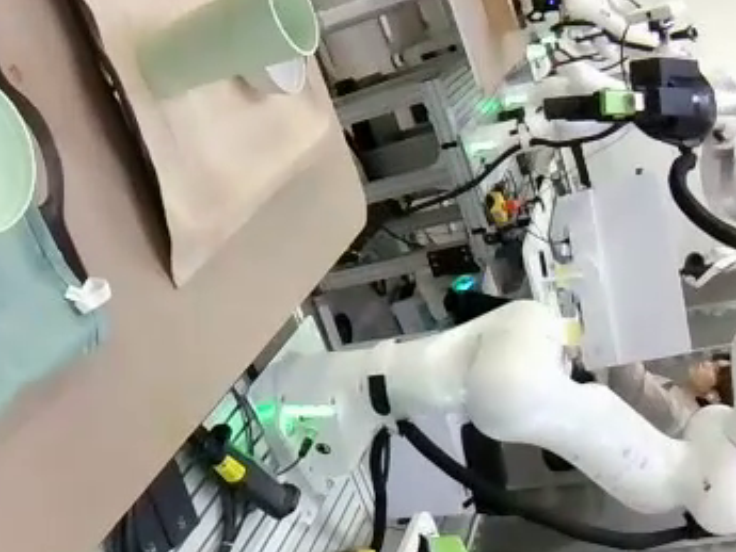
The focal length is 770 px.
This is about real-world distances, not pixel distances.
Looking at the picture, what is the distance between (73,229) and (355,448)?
24.13 inches

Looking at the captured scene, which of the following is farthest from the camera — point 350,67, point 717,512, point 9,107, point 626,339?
point 350,67

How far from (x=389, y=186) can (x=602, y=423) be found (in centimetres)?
171.5

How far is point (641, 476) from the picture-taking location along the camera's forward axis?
3.200 ft

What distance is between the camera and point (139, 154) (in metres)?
0.697

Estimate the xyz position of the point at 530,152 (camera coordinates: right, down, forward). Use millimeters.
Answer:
(613, -465, 2850)

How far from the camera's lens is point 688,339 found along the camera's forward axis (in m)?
2.344

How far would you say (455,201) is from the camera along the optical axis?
2593 mm

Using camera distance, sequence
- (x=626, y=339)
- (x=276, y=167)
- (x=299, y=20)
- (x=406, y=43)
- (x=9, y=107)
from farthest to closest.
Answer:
(x=406, y=43), (x=626, y=339), (x=276, y=167), (x=299, y=20), (x=9, y=107)

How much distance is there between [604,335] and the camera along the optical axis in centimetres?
248.6

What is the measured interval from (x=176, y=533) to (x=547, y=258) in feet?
6.503

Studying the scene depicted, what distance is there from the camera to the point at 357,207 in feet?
3.716

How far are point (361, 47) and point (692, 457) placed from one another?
3132mm

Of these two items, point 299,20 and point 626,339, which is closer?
point 299,20

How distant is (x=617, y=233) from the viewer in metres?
2.524

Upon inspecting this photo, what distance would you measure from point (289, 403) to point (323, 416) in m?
0.053

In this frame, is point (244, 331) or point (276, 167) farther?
point (276, 167)

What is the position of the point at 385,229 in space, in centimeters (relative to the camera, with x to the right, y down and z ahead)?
(6.7, -17.8, 293.1)

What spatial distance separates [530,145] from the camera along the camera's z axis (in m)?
2.740

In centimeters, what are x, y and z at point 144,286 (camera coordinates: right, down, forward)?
(-19.8, 0.8, 66.8)

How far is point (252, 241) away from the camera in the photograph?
85.0 centimetres

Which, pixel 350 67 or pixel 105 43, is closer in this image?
pixel 105 43

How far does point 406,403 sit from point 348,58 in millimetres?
2832
